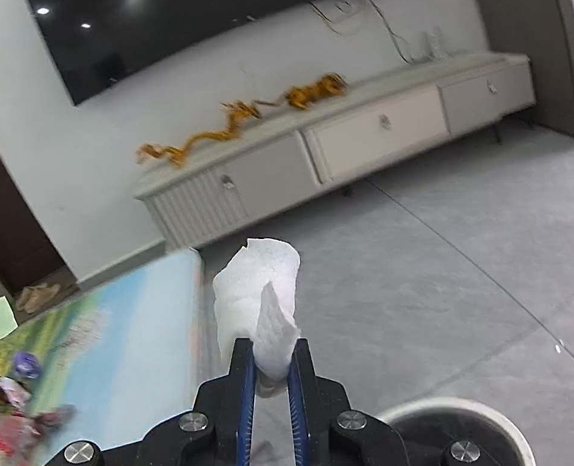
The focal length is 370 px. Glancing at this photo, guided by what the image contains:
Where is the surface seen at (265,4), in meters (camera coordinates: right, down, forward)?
(-0.073, -0.923, 1.284)

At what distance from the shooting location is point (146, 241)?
5.444 feet

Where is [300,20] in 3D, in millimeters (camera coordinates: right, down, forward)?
(68, -909, 1390)

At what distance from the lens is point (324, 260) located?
4.040 feet

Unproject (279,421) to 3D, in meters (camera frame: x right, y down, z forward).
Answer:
(-0.014, 0.424, 0.760)

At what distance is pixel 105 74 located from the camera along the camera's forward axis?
1245mm

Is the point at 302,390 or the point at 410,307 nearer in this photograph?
the point at 302,390

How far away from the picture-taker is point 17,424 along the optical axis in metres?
0.288

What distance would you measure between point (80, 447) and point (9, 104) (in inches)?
70.21

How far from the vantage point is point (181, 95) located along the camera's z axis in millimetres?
1414

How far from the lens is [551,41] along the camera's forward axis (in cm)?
116.4

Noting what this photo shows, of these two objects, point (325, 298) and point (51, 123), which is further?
point (51, 123)

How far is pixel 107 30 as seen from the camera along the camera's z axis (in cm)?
117.1

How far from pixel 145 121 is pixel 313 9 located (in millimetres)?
861

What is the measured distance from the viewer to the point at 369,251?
1191mm

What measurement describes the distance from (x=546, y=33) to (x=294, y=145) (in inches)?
50.64

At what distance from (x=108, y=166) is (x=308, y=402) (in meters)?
1.622

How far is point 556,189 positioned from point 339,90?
92.6 cm

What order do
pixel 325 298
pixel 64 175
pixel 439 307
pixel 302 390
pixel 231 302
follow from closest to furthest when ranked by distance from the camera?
pixel 302 390 < pixel 231 302 < pixel 439 307 < pixel 325 298 < pixel 64 175

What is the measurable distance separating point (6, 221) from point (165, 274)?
2304 mm

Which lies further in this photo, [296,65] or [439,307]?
[296,65]

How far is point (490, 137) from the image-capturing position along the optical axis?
1593 millimetres

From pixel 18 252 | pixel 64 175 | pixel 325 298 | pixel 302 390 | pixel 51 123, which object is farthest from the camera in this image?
pixel 18 252
